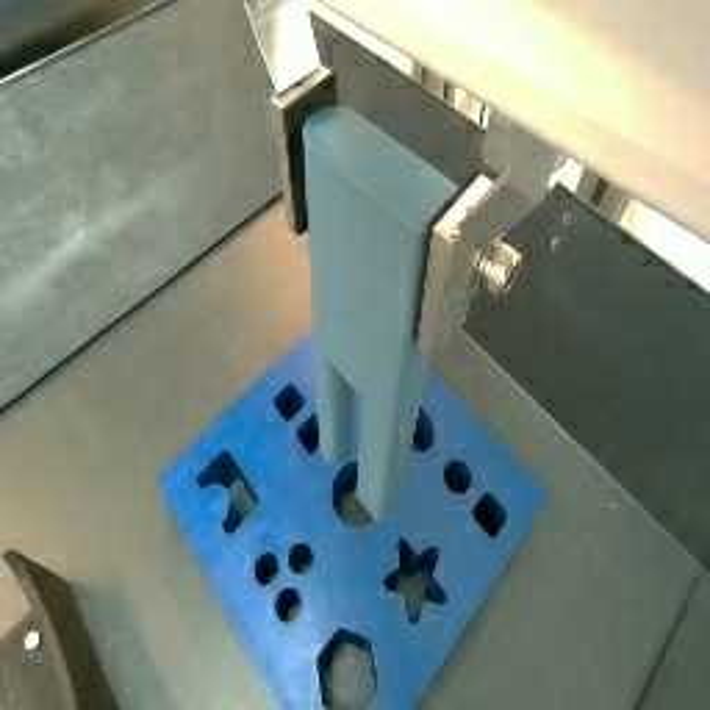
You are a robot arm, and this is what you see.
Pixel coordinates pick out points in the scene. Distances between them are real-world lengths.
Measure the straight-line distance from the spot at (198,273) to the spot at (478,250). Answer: ~47.5 centimetres
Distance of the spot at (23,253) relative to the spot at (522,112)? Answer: Looks like 52.2 centimetres.
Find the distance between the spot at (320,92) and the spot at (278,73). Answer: Best guess: 1.3 centimetres.
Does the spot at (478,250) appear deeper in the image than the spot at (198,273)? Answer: Nope.
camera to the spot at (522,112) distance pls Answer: I'd estimate 7.7 centimetres.
